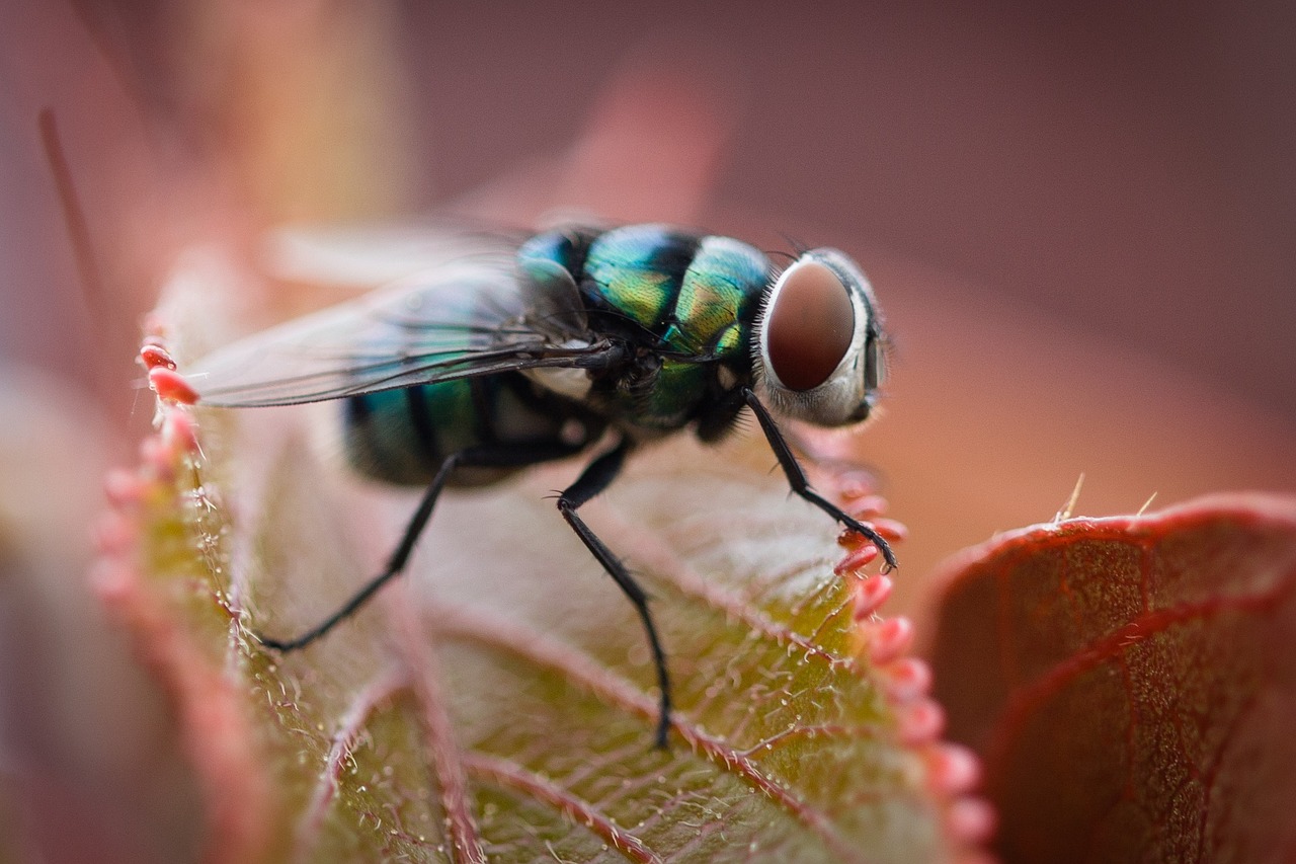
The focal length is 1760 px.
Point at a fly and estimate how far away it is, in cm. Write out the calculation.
Location: (573, 370)
Edge pixels: (205, 401), (884, 338)
Size in pixels = sqrt((884 - 205)^2 + (401 - 338)^2) = 682 px
Actual size: about 1.1 cm
Depth = focal length * actual size / size in pixels = 1760 * 1.1 / 682 = 2.8 cm
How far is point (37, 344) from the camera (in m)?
0.03
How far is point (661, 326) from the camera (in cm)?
2.9
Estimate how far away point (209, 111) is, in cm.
3.6
